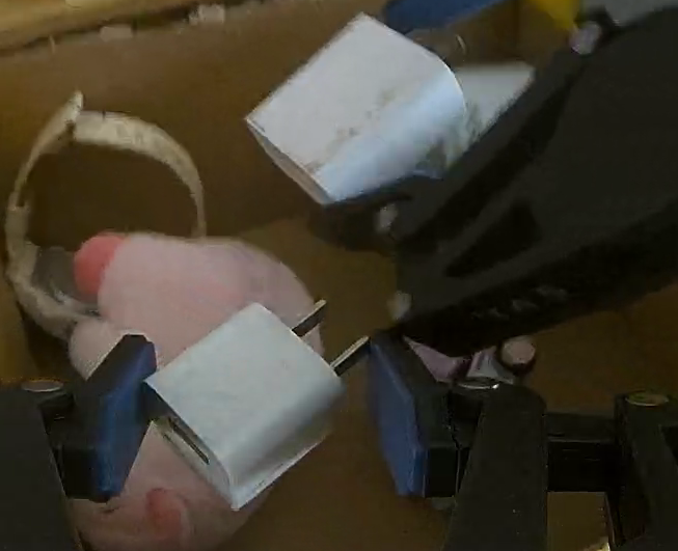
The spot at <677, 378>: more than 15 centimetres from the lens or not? yes
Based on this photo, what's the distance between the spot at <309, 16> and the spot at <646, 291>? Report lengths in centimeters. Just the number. 18.6
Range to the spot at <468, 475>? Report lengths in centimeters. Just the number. 8.3
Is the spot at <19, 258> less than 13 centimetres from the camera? no
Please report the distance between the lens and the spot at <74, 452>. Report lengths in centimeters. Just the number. 9.5
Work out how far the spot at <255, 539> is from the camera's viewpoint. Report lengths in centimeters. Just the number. 24.0
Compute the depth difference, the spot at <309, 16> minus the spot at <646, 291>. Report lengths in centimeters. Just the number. 14.7
